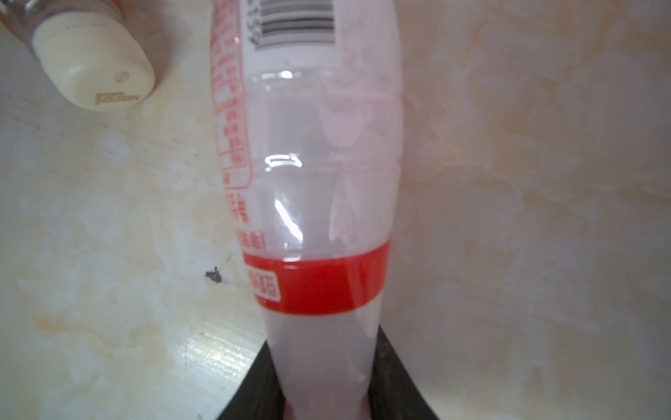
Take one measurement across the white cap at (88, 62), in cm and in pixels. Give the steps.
Real span: about 3.2 cm
Edges: (56, 86), (129, 34)
Span in pixels = sqrt((129 - 56)^2 + (86 - 34)^2) = 90 px
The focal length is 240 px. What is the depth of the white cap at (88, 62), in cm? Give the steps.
Distance from the camera = focal length * real span / span in pixels = 240 * 3.2 / 90 = 8.5 cm
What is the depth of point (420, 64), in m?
0.101
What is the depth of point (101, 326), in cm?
11.0
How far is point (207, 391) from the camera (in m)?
0.105
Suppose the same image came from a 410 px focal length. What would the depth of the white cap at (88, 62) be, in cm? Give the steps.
Distance from the camera = focal length * real span / span in pixels = 410 * 3.2 / 90 = 14.6 cm
